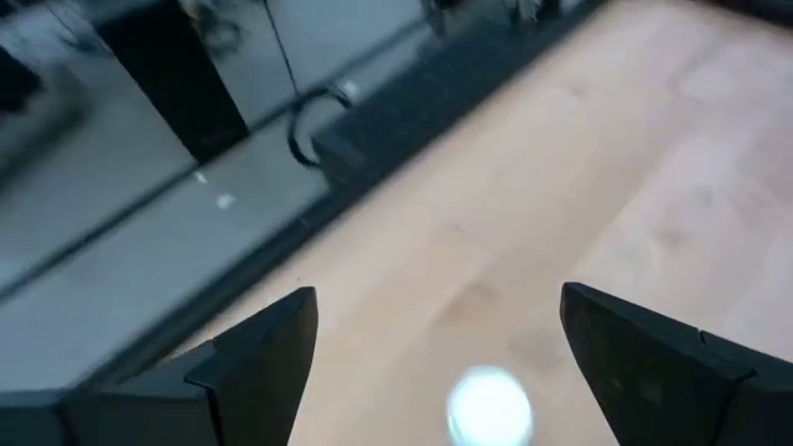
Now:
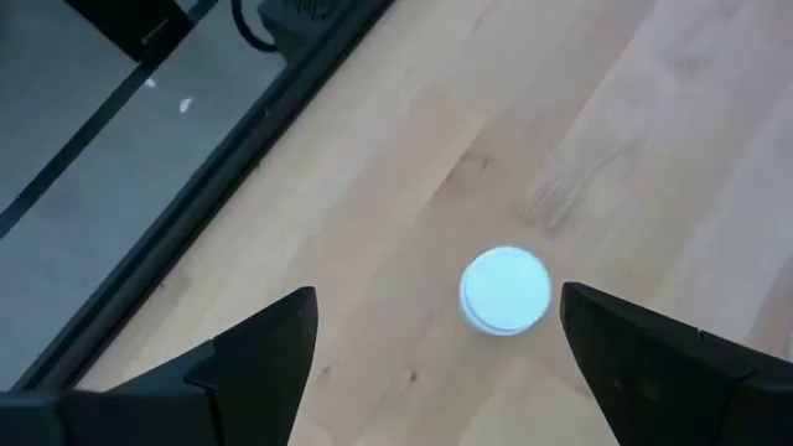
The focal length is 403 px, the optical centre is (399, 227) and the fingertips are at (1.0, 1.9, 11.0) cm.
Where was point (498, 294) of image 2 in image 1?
[482, 418]
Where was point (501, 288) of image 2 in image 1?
[485, 413]
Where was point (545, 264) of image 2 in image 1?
[529, 396]
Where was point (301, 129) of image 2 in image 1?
[327, 240]
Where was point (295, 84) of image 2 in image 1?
[331, 201]
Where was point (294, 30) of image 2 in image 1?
[338, 156]
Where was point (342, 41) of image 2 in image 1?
[377, 172]
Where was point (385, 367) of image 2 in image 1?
out of view
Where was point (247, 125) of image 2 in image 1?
[281, 229]
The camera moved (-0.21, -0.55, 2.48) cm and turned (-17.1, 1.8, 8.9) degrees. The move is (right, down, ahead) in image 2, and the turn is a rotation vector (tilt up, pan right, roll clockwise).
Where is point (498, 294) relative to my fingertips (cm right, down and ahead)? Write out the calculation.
Match in image 1: (482, 418)
Lens distortion: small
Without the rotation = (482, 418) rotated by (17.1, -1.8, -8.9) degrees = (480, 273)
Disparity in y = 273 - 294 = -21 px
Pixels from centre = 273 - 227 = 46 px
Depth = (focal length × move down - pixels from centre × move ahead) / disparity = (403 × (-0.55) - 46 × 2.48) / (-21) = (-221.65 - 114.08) / (-21) = -335.73 / (-21) = 16.0 cm
Right of the camera = (x - centre x) × depth / focal length = (498 - 399) × 16.0 / 403 = 3.9 cm
Down from the camera = (y - centre y) × depth / focal length = (294 - 227) × 16.0 / 403 = 2.7 cm
Offset = (right, down, depth) - fingertips = (3.9, 2.7, 16.0) - (1.0, 1.9, 11.0) = (2.9, 0.8, 5.0) cm
Is that point where the fingertips would close? no
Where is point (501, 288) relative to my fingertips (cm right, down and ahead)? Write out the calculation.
Match in image 1: (485, 413)
Lens distortion: small, but the parallax is too slight for a reliable depth
Depth by eye ≈ 17.0 cm
Right of the camera = (x - centre x) × depth / focal length = (501 - 399) × 17.0 / 403 = 4.3 cm
Down from the camera = (y - centre y) × depth / focal length = (288 - 227) × 17.0 / 403 = 2.6 cm
Offset = (right, down, depth) - fingertips = (4.3, 2.6, 17.0) - (1.0, 1.9, 11.0) = (3.3, 0.7, 6.0) cm
Is that point where the fingertips would close? no
